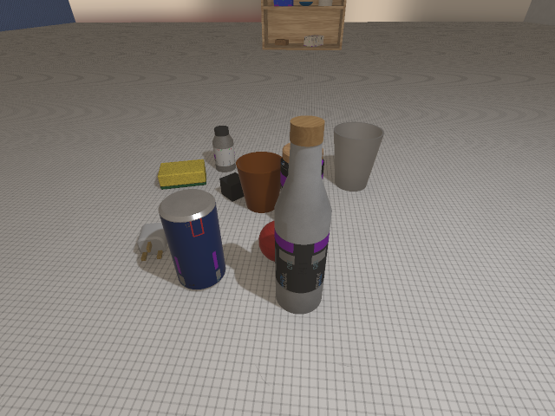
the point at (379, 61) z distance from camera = 68 inches
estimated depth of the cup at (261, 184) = 19 inches
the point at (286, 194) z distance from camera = 11 inches
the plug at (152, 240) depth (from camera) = 17 inches
